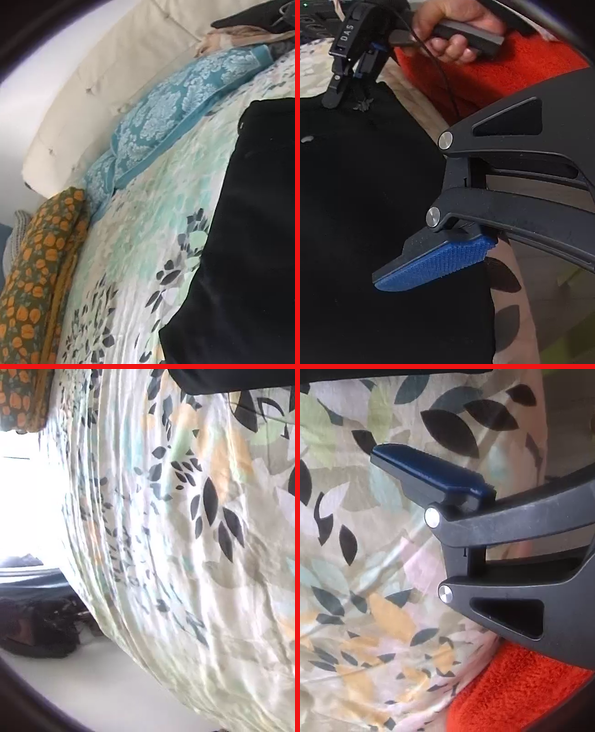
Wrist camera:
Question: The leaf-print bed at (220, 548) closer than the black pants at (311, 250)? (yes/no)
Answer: no

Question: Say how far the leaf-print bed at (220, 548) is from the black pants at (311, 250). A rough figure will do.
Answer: Between the leaf-print bed at (220, 548) and the black pants at (311, 250), the distance is 27 centimetres.

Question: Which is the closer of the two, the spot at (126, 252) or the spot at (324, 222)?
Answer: Of the spot at (324, 222) and the spot at (126, 252), the one nearer the lens is the spot at (324, 222).

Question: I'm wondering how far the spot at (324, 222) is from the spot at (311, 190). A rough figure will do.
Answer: Measured point to point, the spot at (311, 190) and the spot at (324, 222) are 3 centimetres apart.

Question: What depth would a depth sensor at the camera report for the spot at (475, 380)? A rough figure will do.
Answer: The spot at (475, 380) has a depth from the camera of 15 centimetres.

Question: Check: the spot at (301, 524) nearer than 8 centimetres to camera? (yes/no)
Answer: no

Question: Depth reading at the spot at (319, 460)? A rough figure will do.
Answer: The estimated depth of the spot at (319, 460) from the camera is 19 centimetres.

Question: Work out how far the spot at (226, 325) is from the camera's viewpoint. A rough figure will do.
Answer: The camera sees the spot at (226, 325) at a depth of 20 centimetres.

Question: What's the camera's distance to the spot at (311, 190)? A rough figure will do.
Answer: Along the camera's viewing axis, the spot at (311, 190) is 18 centimetres out.

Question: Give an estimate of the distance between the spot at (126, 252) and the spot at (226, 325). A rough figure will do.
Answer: The real-world distance between the spot at (126, 252) and the spot at (226, 325) is approximately 50 centimetres.

